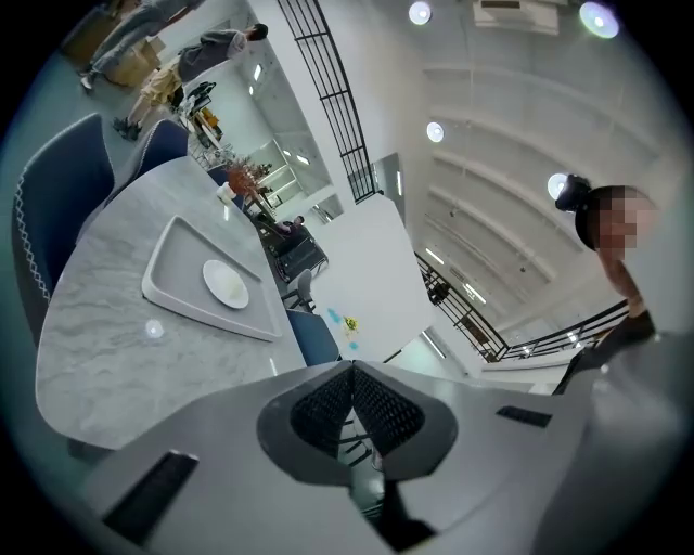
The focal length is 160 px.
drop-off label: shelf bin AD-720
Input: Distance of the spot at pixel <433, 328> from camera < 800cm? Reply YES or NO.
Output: YES
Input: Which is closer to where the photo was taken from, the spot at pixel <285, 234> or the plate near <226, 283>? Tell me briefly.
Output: Closer: the plate near <226, 283>
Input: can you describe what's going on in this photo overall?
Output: it's a tilted fisheye view from a gripper in a big, bright indoor space with a high white ceiling and round lights. there's a marble-look table with blue chairs beside it, and black railings further off. a few people are around in the background and off to the right.
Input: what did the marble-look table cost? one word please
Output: unknown
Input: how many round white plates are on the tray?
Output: just one
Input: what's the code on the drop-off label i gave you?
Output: AD-720
